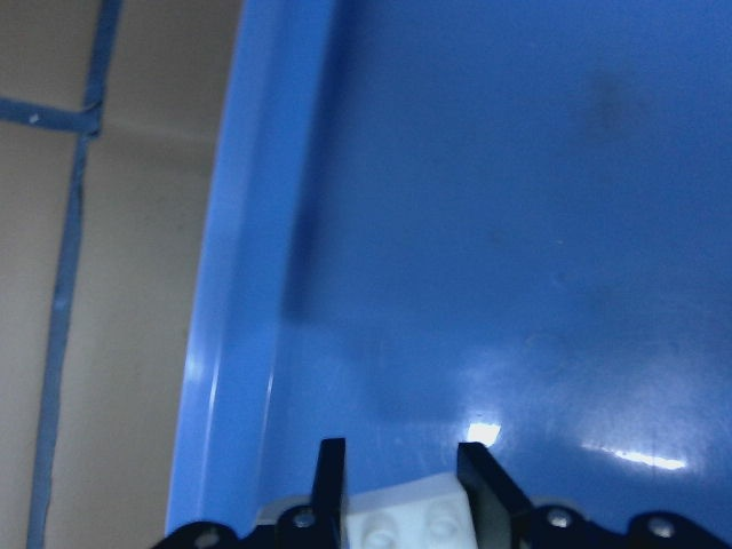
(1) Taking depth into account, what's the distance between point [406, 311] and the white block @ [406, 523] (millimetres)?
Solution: 95
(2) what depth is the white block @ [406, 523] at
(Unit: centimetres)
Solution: 14.0
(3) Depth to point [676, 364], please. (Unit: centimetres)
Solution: 20.3
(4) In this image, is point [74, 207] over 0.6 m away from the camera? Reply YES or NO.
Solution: NO
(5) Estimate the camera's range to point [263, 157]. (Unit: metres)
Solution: 0.190
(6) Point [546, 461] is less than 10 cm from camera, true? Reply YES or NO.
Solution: NO
